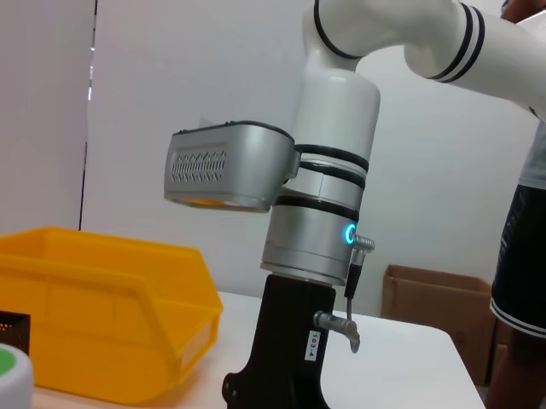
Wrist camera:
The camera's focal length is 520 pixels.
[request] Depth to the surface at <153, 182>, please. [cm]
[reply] 86.5 cm
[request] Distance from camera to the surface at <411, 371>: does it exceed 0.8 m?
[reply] No
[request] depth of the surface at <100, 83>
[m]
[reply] 0.853 m
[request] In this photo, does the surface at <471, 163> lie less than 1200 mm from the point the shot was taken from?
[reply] No
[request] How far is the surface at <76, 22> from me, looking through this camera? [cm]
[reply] 79.2 cm
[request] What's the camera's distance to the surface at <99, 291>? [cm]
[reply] 44.1 cm
